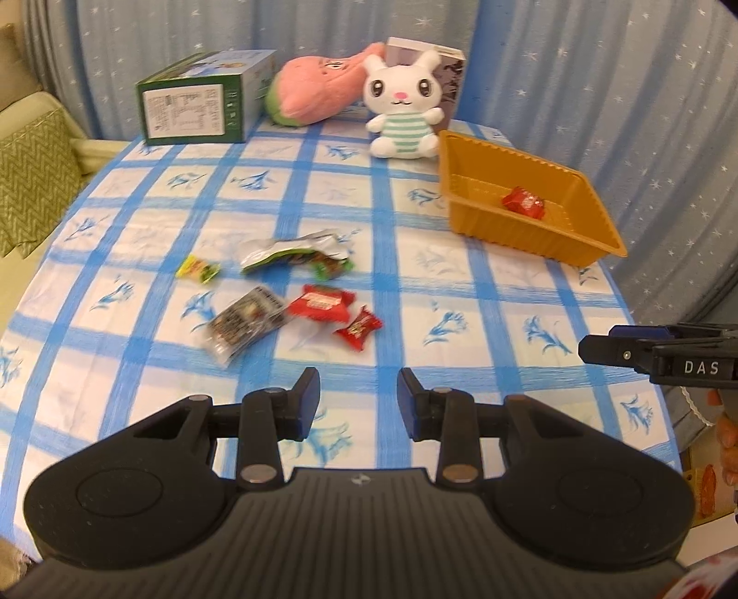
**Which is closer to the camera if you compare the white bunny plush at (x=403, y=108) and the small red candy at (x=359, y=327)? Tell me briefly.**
It looks like the small red candy is nearer.

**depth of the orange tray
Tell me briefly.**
About 430 millimetres.

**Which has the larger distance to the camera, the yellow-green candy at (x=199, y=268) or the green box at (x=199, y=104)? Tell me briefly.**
The green box sits farther back.

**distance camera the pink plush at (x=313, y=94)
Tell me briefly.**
514 millimetres or so.

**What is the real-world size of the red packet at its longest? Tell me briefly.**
About 48 millimetres, I think.

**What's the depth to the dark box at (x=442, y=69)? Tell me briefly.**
About 487 millimetres from the camera.

